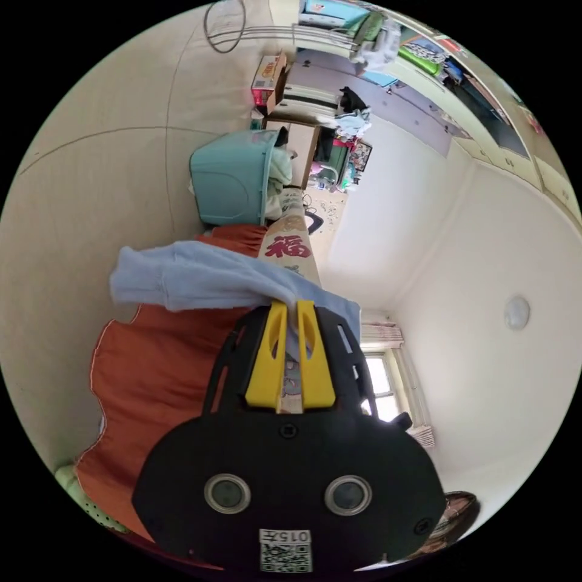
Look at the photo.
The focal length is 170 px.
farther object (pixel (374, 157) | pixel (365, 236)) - Pixel (365, 236)
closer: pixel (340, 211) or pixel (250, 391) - Pixel (250, 391)
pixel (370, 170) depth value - 1.63 m
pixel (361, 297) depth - 3.26 m
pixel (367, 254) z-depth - 2.53 m
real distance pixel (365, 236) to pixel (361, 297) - 1.35 m
